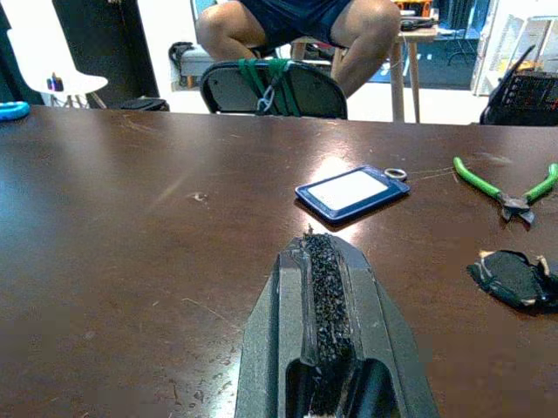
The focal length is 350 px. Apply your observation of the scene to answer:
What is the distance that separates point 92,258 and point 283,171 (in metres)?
0.220

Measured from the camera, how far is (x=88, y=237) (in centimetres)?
33.0

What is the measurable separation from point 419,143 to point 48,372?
1.476 ft

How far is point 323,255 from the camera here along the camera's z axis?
3.58 inches

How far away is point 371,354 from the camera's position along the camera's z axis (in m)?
0.069

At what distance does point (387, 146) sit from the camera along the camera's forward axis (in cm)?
46.0

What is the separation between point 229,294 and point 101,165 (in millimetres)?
310

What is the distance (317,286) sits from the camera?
3.25 inches

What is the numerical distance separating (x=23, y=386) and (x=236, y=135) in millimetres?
391

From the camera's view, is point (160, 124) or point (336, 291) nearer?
point (336, 291)

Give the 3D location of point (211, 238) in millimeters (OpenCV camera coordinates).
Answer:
(-62, 28, 318)

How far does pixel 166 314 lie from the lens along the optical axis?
0.246 m

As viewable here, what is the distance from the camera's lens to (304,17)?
3.631 feet

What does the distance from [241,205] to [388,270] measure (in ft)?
0.528

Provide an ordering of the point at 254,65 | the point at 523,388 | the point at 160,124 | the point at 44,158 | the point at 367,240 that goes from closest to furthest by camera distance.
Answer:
1. the point at 523,388
2. the point at 367,240
3. the point at 44,158
4. the point at 160,124
5. the point at 254,65

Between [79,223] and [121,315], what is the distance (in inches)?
5.84

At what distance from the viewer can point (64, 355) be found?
223 mm

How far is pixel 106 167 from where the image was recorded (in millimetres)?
458

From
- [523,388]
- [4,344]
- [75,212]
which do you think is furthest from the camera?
[75,212]

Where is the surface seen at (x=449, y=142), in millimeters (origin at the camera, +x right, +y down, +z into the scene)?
(222, -85, 462)

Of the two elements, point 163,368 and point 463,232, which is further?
point 463,232

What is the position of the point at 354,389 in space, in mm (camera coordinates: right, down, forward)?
(15, 36, 70)

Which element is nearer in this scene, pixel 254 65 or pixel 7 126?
pixel 7 126
